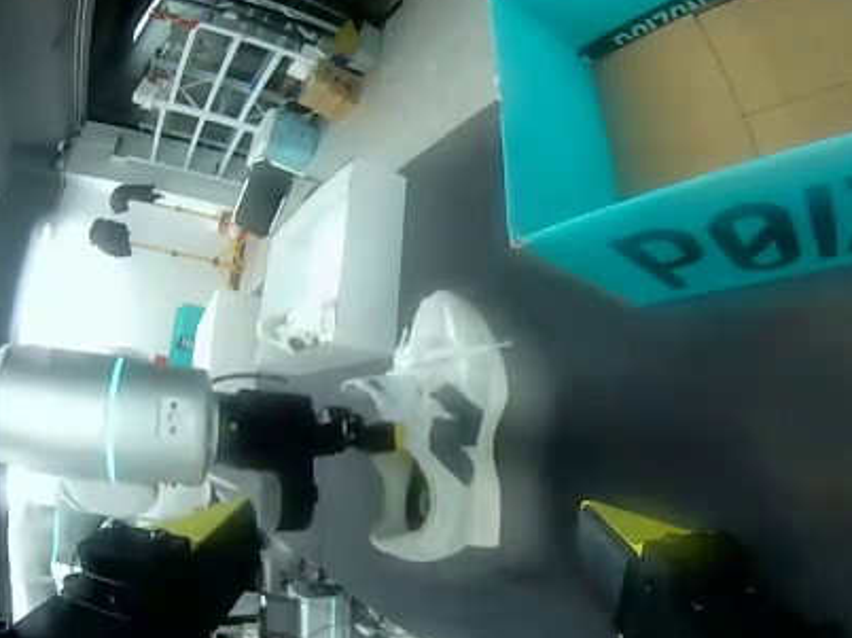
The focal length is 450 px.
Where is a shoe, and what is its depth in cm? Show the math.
Location: (444, 393)
Opposite edges: (417, 312), (456, 552)
Apparent size = √((456 - 417)² + (552 - 312)²) = 243 px
Real size ≈ 25.4 cm
Distance = focal length · real size / apparent size = 450 · 25.4 / 243 = 47.0 cm
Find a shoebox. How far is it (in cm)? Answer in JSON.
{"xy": [331, 92], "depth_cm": 286.6}
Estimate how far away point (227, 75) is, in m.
3.445
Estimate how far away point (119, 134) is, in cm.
388.1
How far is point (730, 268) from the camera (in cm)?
24.1
